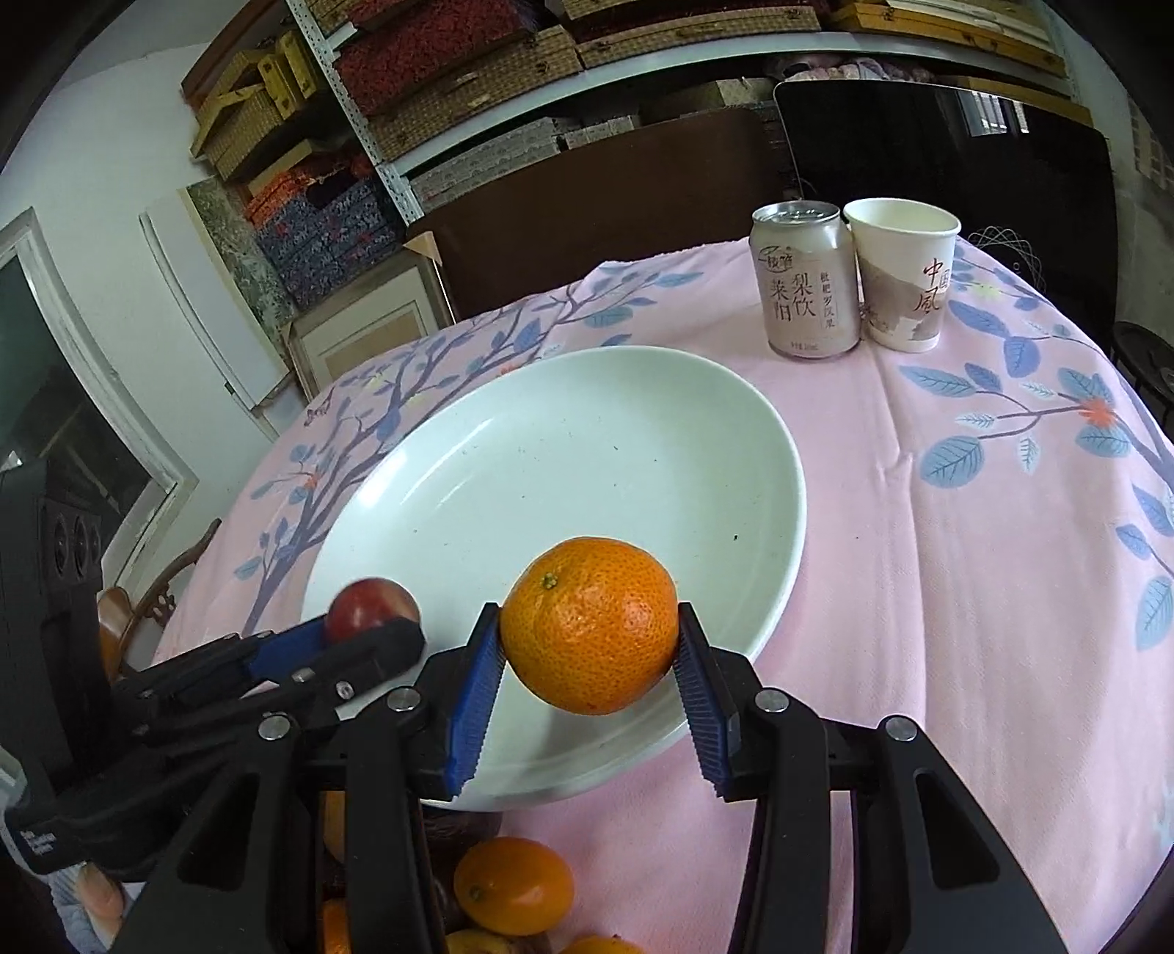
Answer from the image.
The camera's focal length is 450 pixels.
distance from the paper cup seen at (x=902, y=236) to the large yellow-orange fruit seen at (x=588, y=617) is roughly 24.0 cm
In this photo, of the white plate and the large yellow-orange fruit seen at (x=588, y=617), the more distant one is the white plate.
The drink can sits 19.8 cm from the camera.
